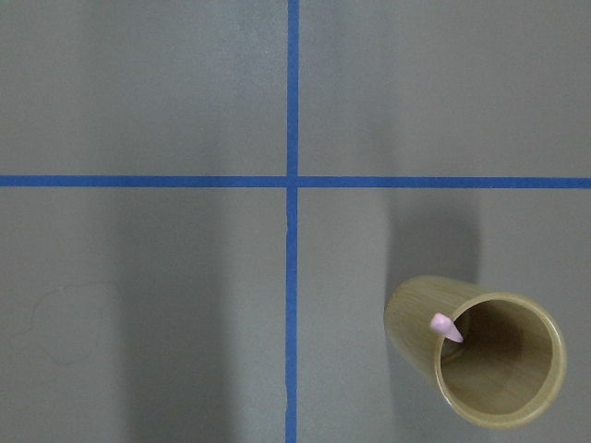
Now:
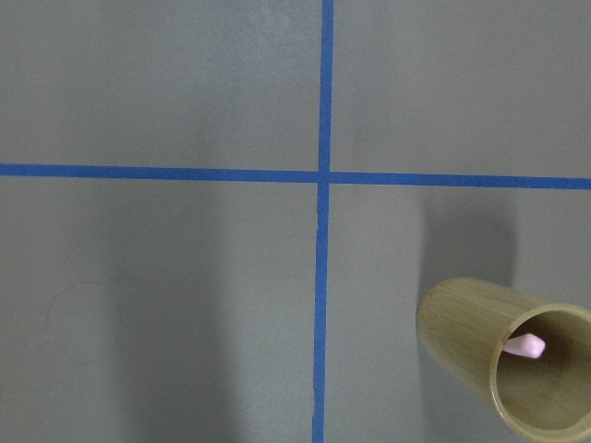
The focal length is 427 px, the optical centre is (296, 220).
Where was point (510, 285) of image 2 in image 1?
[475, 282]
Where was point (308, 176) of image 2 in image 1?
[278, 181]
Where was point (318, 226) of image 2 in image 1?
[287, 228]
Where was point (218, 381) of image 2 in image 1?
[194, 379]
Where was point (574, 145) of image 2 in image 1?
[533, 146]
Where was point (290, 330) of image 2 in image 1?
[262, 329]
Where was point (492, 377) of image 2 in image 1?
[437, 364]
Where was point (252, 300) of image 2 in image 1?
[226, 300]
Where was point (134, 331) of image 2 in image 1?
[113, 332]
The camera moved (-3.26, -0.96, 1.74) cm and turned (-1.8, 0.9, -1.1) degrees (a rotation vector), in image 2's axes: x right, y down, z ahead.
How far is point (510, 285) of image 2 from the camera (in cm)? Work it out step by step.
Same point in image 1: (475, 282)
Lens distortion: small
With the camera's turn undone = (475, 282) rotated by (1.8, -0.9, 1.1) degrees = (465, 271)
Parallax in x = 465 - 510 = -45 px
Pixels from centre = 465 - 296 = 169 px
Depth = (focal length * move right - pixels from centre * move ahead) / parallax = (427 * (-3.26) - 169 * 1.74) / (-45) = (-1392.02 - 294.06) / (-45) = -1686.08 / (-45) = 37.5 cm
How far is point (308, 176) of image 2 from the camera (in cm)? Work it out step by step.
Same point in image 1: (278, 181)
Lens distortion: small
With the camera's turn undone = (278, 181) rotated by (1.8, -0.9, 1.1) degrees = (272, 167)
Parallax in x = 272 - 308 = -36 px
Pixels from centre = 272 - 296 = -24 px
Depth = (focal length * move right - pixels from centre * move ahead) / parallax = (427 * (-3.26) - (-24) * 1.74) / (-36) = (-1392.02 - (-41.76)) / (-36) = -1350.26 / (-36) = 37.5 cm
